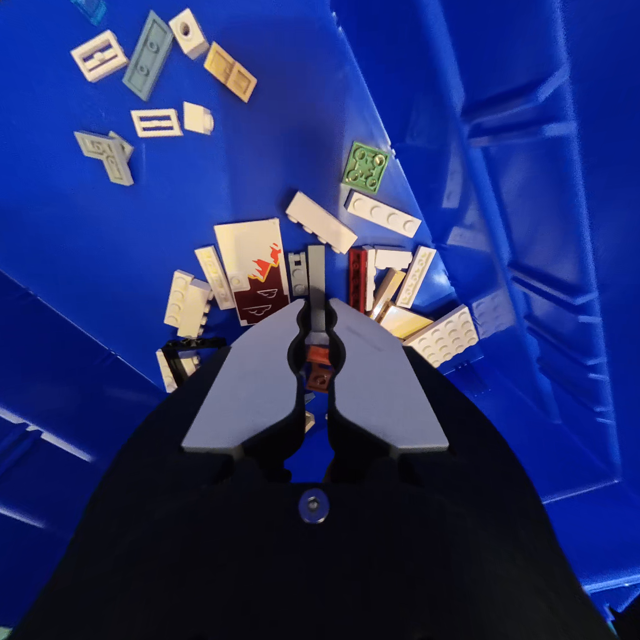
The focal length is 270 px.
1. depth of the long thin grey brick strip @ column 317, row 277
Use cm. No need to be exact.
About 13 cm.
2. Would you say the blue plastic bin @ column 519, row 242 lies more than 15 cm from where the camera is? Write 1 for yes and 0 for no.
0
3. What's the range from the camera to the spot at column 285, row 170 in cm? No need to be exact.
11 cm or so.
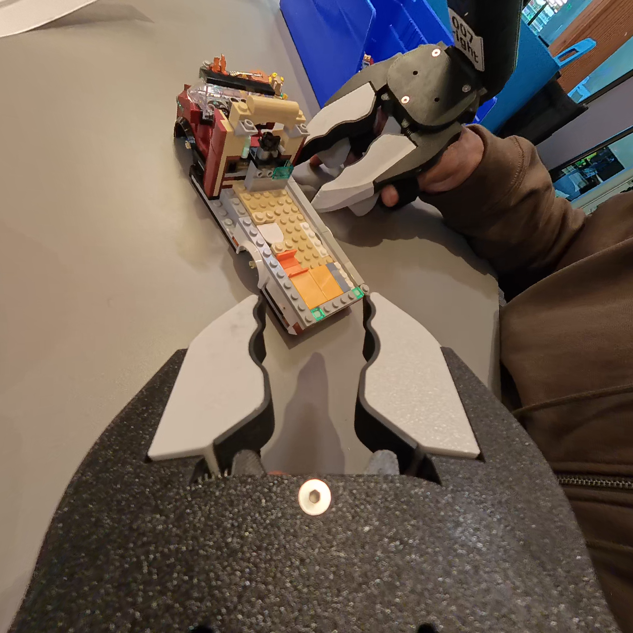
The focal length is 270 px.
4. depth of the brown sleeve @ column 513, row 191
Use cm. No need to be exact.
About 27 cm.
5. Would you say the brick-built truck @ column 274, row 226 lies more than 44 cm from where the camera is? Write 1 for yes and 0 for no.
0
6. What's the range from the camera to the grey table @ column 85, row 240 in cm? No need to be exact.
14 cm or so.
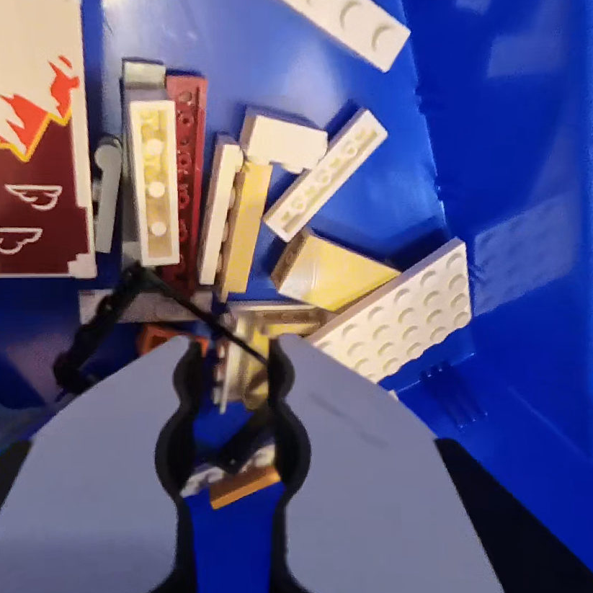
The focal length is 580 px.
7. depth of the spot at column 331, row 387
Use cm. No need to be exact.
About 11 cm.
8. Would you say the spot at column 222, row 63 lies more than 19 cm from where the camera is? Write 1 for yes and 0 for no.
0
9. What's the range from the camera to the white wedge plate @ column 402, row 310 in cm? No need to be exact.
16 cm or so.
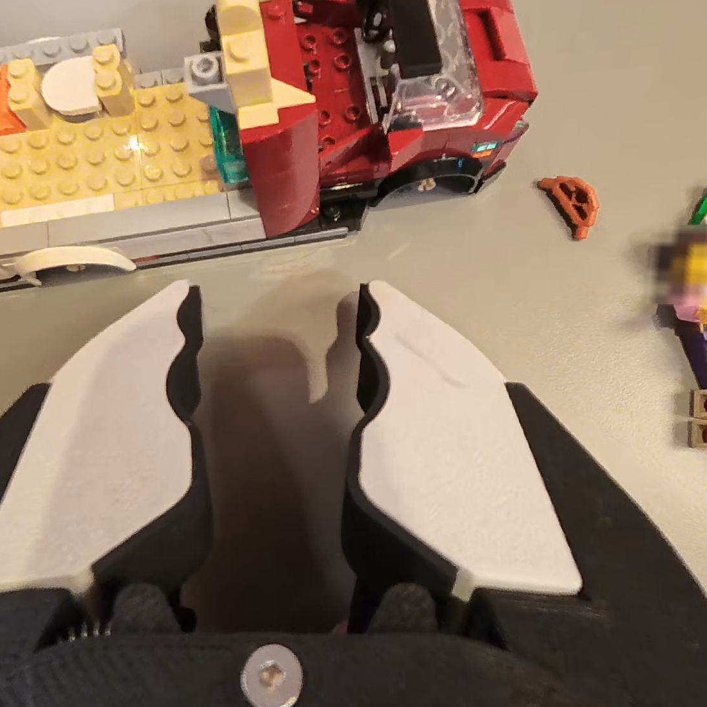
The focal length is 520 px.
10. depth of the spot at column 631, row 81
Use cm. No need to be exact.
About 17 cm.
11. Would you say the spot at column 403, row 181 lies more than 20 cm from where the camera is? Write 1 for yes and 0 for no.
0
12. What's the range from the camera to the spot at column 182, row 129 in cm? No need to be exact.
14 cm or so.
